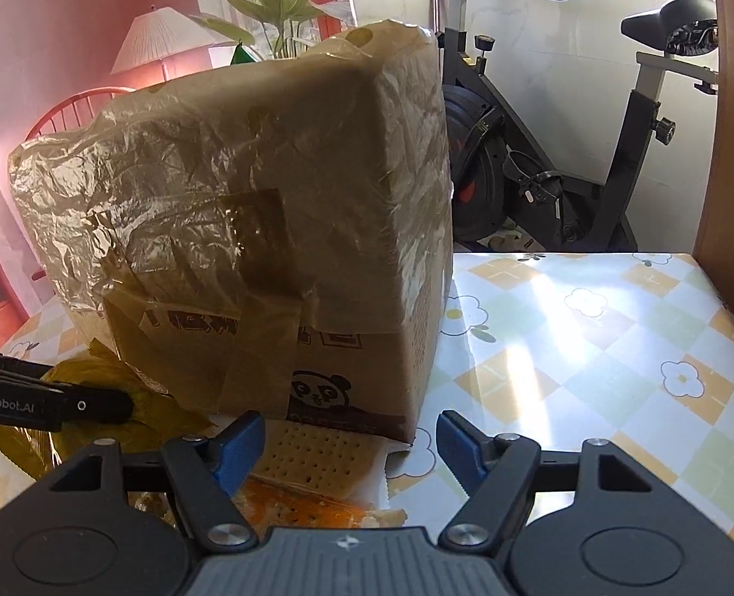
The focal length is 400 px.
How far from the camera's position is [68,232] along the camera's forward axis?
21.0 cm

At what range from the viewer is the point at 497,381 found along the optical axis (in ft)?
0.909

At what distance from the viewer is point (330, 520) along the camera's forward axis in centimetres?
18.5

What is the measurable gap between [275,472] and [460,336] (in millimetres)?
180

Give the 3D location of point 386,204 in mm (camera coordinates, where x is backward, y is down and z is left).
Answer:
(-150, -35, -7)

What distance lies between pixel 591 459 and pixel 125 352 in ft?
0.911

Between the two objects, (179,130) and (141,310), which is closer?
(179,130)

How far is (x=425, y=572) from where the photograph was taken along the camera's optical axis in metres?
0.046

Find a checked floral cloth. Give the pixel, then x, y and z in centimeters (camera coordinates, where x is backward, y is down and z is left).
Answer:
[596, 340], at (-29.1, 3.2, -18.6)

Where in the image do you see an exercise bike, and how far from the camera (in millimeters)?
(628, 160), 693 millimeters

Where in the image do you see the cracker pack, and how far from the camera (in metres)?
(318,454), 0.227 metres

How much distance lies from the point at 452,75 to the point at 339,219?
109.5cm

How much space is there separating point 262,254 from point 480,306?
22.8 centimetres

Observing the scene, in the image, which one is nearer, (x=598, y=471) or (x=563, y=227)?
(x=598, y=471)

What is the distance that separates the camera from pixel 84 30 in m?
0.560

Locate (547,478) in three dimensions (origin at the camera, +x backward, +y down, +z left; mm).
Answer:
(-82, 42, -43)

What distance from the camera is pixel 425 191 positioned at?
0.662 ft

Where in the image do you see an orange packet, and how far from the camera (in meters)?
(296, 509), 0.188 meters

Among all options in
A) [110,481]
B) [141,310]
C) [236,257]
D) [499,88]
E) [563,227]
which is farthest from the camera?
[499,88]

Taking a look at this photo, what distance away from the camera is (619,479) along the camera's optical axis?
0.070m

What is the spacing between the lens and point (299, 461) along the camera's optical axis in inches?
8.84
